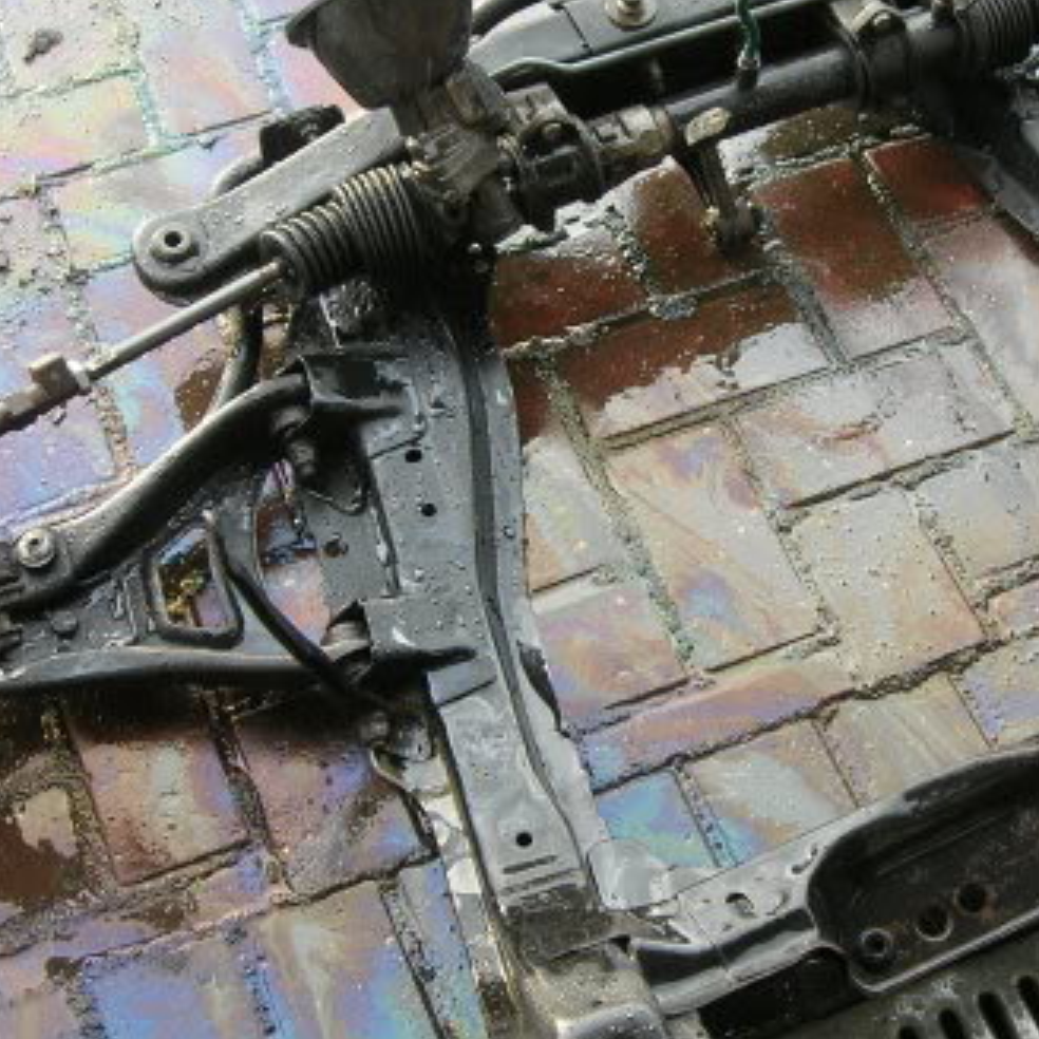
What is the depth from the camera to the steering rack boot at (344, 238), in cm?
155.2
